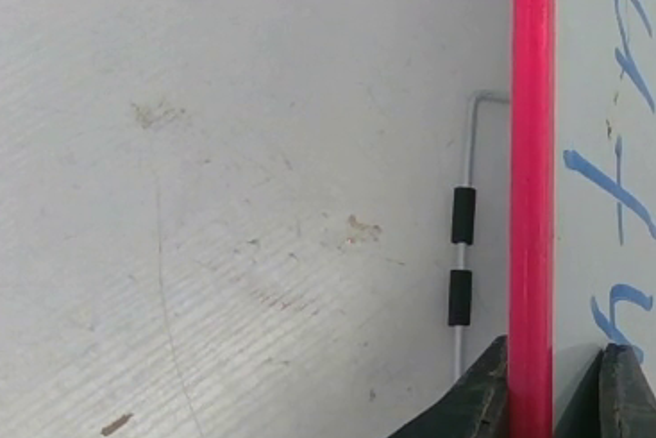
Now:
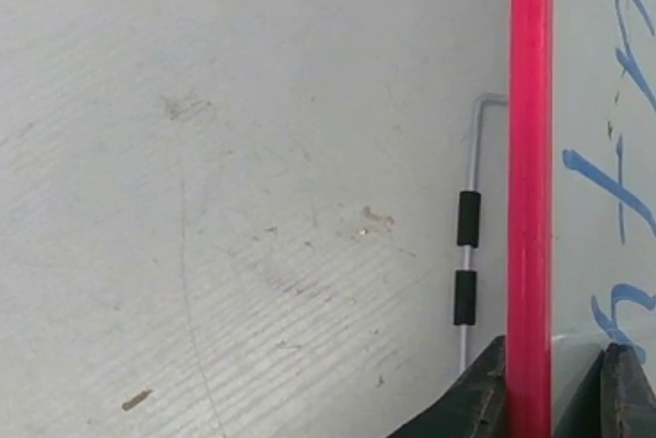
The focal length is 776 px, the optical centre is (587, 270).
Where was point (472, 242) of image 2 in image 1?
[467, 240]
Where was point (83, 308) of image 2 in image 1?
[55, 330]
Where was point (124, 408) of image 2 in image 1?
[103, 434]
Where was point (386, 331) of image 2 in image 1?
[377, 343]
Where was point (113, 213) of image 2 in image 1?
[84, 228]
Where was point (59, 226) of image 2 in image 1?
[27, 243]
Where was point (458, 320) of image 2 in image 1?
[453, 321]
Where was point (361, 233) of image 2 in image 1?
[348, 242]
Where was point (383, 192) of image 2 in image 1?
[369, 199]
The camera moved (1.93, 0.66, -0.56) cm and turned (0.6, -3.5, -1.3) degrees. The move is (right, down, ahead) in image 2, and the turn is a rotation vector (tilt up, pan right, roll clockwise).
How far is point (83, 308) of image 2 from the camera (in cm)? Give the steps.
In image 1: (55, 330)
Lens distortion: too large to triangulate
Depth by eye ≈ 32.3 cm
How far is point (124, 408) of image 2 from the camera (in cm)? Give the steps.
In image 1: (103, 434)
Lens distortion: small
With the camera's turn undone = (103, 434) rotated by (-0.6, 3.5, 1.3) degrees = (162, 426)
Parallax in x = 162 - 124 = 38 px
Pixels from centre = 162 - 587 = -425 px
Depth = (focal length * move right - pixels from centre * move ahead) / parallax = (776 * 1.93 - (-425) * (-0.56)) / 38 = (1497.68 - 238) / 38 = 1259.68 / 38 = 33.1 cm
